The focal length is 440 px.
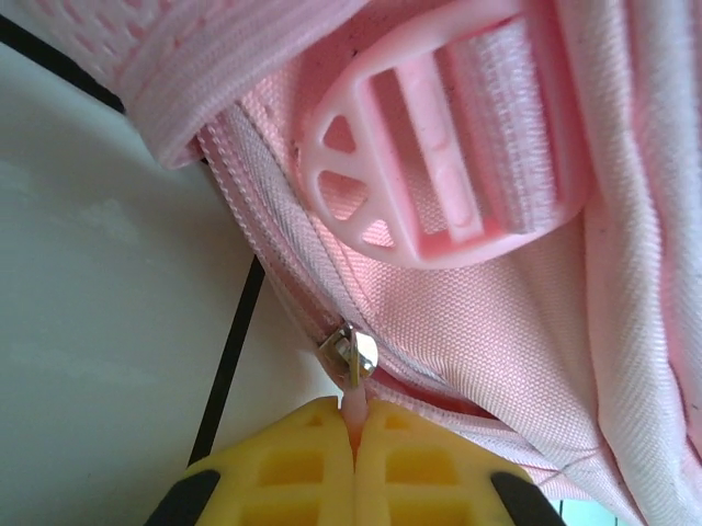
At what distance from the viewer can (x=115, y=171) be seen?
0.077m

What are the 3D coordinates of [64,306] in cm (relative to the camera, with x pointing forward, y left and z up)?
(7.0, 4.6, -0.7)

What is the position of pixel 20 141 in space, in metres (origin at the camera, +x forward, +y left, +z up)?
(0.067, 0.051, 0.019)

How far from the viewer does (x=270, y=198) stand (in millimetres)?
69

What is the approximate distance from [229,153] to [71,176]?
0.095 feet

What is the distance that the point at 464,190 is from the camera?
0.200ft

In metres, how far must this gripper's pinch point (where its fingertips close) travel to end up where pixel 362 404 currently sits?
0.012

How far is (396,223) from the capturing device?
0.063 meters

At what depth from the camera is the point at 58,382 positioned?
68 millimetres

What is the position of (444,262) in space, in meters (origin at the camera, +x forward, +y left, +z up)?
(0.065, -0.014, 0.000)

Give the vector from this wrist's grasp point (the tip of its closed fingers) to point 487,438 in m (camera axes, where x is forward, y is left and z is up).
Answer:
(0.003, -0.030, -0.005)

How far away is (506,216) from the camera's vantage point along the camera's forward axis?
0.199 feet

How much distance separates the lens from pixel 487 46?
0.161ft

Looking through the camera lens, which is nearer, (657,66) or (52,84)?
(657,66)

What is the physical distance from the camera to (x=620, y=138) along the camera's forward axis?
5.1cm

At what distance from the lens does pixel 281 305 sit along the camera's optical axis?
0.331 feet

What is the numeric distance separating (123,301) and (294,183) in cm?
3.7

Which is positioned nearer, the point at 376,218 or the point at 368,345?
the point at 376,218

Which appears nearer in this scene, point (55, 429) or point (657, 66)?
point (657, 66)

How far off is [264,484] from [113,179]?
58mm

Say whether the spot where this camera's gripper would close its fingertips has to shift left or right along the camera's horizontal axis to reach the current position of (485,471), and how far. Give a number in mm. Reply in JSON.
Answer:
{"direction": "right", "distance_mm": 19}

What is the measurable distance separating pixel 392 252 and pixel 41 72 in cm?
6.4
